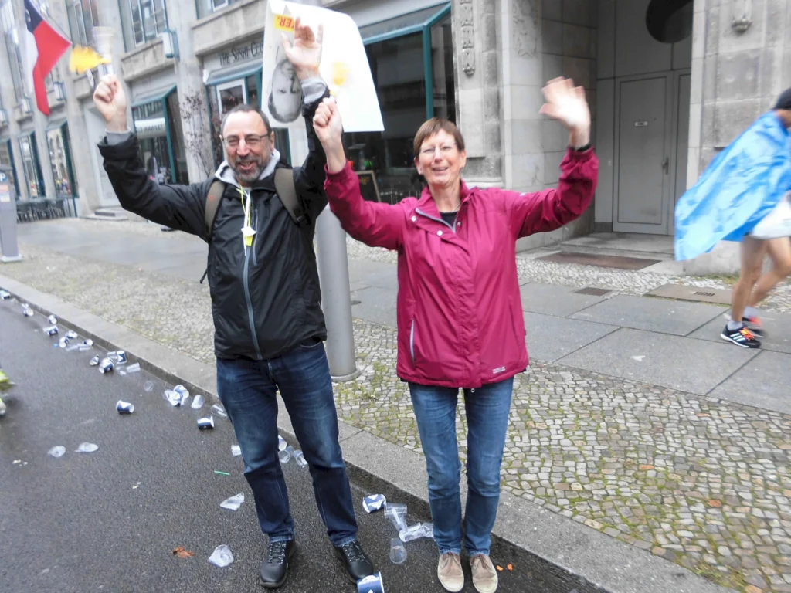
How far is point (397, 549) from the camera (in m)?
2.33
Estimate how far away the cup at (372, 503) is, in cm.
268.6
